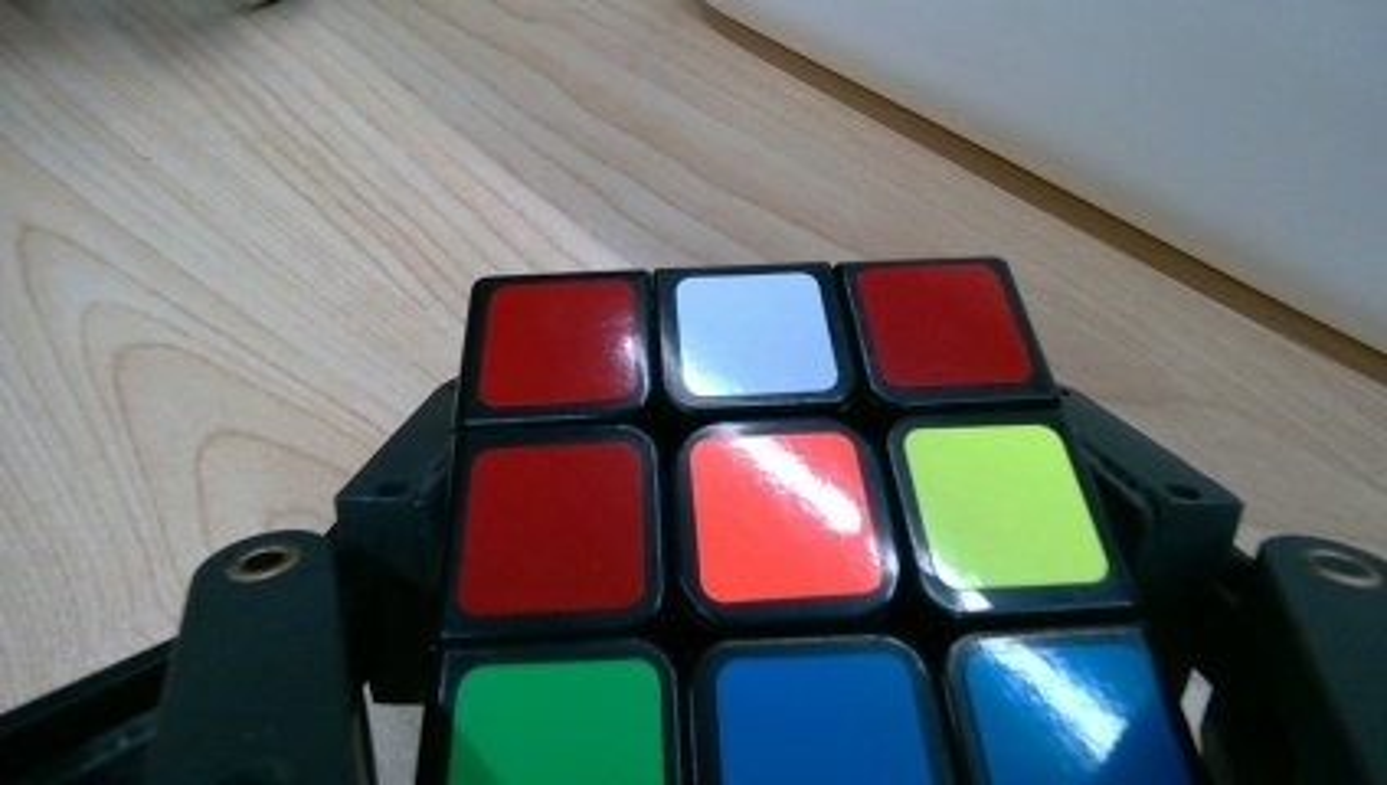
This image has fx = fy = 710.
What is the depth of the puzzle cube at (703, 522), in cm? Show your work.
Real span ≈ 5.5 cm
Endpoints: (454, 524), (1105, 519)
Span in pixels = √((1105 - 454)² + (524 - 519)²) = 651 px
Distance from the camera = focal length · real span / span in pixels = 710 · 5.5 / 651 = 6.0 cm
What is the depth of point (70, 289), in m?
0.144
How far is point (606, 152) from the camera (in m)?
0.170
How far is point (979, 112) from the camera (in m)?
0.155
